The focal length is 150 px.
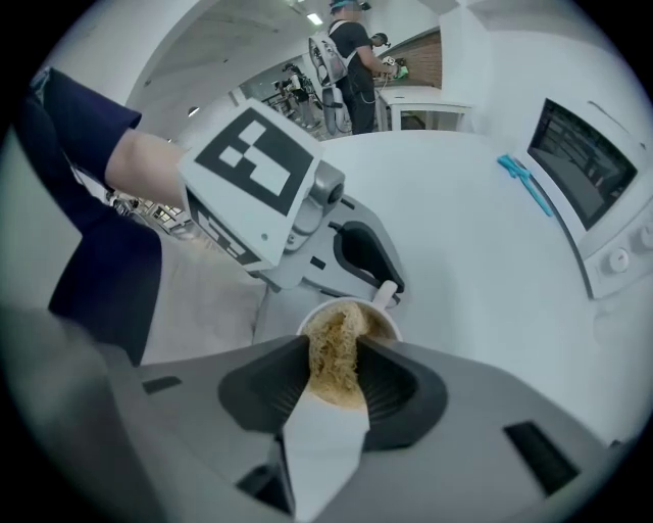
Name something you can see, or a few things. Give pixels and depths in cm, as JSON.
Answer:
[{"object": "straw-coloured loofah scrubber", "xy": [337, 330], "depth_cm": 10.6}]

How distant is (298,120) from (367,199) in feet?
13.35

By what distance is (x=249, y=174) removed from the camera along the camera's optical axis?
6.2 centimetres

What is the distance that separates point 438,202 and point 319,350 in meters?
0.30

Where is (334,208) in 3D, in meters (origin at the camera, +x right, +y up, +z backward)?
(0.002, 0.045, -0.134)

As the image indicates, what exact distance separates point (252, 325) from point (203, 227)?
20.2 cm

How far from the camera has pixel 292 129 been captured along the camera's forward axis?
79mm

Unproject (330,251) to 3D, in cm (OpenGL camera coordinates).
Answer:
(-0.1, 0.6, -12.2)

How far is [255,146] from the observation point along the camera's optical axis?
0.06 metres

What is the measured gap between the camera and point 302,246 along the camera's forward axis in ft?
0.36

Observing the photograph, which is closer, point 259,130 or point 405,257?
point 259,130

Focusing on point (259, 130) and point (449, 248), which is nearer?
point (259, 130)

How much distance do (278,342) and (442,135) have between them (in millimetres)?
651

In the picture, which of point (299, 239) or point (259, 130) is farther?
point (299, 239)

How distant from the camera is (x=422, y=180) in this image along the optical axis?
27.7 centimetres

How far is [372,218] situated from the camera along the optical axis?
15.2cm

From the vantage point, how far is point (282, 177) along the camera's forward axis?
74 millimetres

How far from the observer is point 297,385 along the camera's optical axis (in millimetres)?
85
